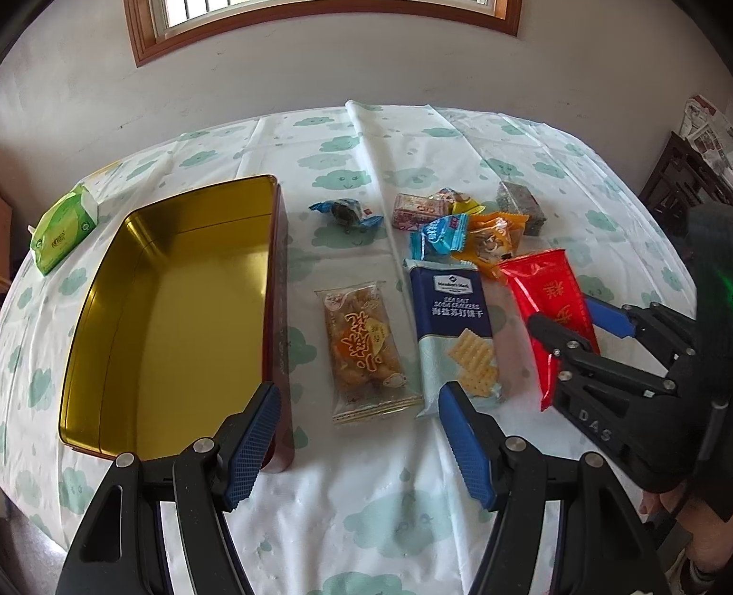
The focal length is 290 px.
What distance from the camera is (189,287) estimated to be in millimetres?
233

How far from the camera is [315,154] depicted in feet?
1.19

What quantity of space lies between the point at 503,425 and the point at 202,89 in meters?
1.37

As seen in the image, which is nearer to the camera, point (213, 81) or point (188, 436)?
point (188, 436)

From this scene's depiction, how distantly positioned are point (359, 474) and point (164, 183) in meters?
0.46

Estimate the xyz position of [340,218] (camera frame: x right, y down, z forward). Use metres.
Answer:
(-0.024, -0.074, 0.267)

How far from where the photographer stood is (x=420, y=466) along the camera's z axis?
0.512 ft

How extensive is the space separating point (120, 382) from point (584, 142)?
1964 millimetres

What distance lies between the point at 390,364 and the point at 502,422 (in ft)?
0.29

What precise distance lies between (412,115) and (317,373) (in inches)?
19.20

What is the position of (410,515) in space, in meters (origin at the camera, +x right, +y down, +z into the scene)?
(0.027, 0.130, 0.138)

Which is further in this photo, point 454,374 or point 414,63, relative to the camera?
point 414,63

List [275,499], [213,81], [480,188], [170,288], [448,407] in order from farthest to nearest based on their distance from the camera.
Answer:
[213,81]
[480,188]
[170,288]
[275,499]
[448,407]

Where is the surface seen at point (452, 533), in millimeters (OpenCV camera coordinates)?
(54, 142, 129)

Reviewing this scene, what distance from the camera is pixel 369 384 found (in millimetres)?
174

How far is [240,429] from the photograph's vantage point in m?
0.08

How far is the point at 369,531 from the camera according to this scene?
13.2 cm

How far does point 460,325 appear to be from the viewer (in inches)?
7.67

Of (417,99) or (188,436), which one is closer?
(188,436)

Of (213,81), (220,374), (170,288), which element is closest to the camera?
(220,374)

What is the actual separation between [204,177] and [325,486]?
397 millimetres

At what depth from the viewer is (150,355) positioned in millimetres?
193

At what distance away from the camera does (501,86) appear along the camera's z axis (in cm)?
94.7
